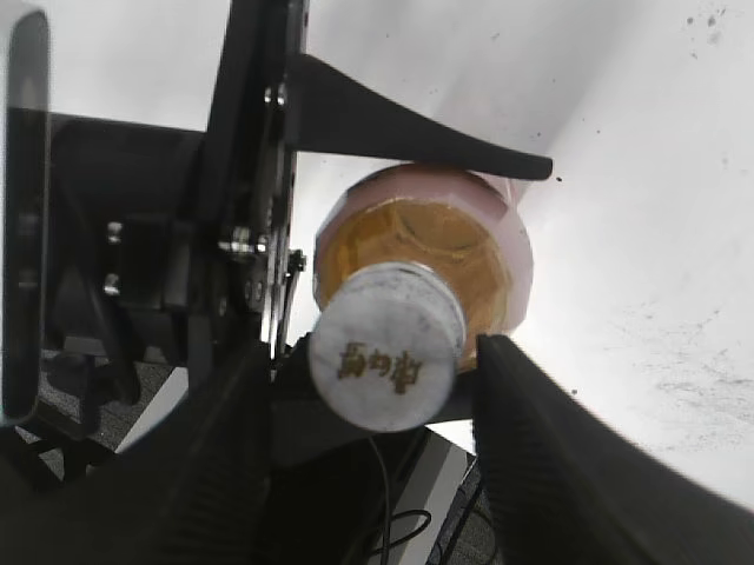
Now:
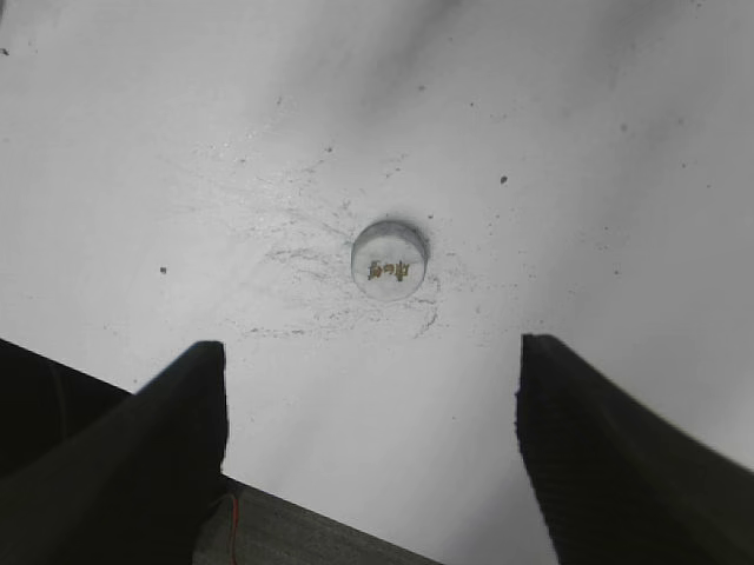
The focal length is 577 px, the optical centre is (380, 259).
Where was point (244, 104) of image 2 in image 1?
[663, 282]
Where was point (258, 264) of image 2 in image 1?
[648, 391]
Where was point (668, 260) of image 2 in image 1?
out of view
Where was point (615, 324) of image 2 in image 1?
out of view
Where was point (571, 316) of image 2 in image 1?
out of view
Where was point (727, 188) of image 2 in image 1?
out of view
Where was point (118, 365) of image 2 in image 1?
hidden
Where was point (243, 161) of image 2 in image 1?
[653, 319]
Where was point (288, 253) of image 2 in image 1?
[673, 385]
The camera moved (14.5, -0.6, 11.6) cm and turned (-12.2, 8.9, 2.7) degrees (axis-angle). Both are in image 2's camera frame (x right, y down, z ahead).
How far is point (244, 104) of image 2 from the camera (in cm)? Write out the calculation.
In image 1: (663, 282)
Lens distortion: small
Corrected for the turn = (663, 282) rotated by (12.2, -8.9, -2.7) degrees = (560, 149)
Disparity in x = 560 − 244 = 316 px
Pixels from centre = 560 − 380 = 180 px
Depth = (focal length × move right − pixels from centre × move ahead) / disparity = (577 × 14.5 − 180 × 11.6) / 316 = (8366.5 − 2088) / 316 = 6278.5 / 316 = 19.9 cm
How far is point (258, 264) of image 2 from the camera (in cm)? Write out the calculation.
In image 1: (648, 391)
Lens distortion: small
Corrected for the turn = (648, 391) rotated by (12.2, -8.9, -2.7) degrees = (543, 252)
Disparity in x = 543 − 258 = 285 px
Pixels from centre = 543 − 380 = 163 px
Depth = (focal length × move right − pixels from centre × move ahead) / disparity = (577 × 14.5 − 163 × 11.6) / 285 = (8366.5 − 1890.8) / 285 = 6475.7 / 285 = 22.7 cm
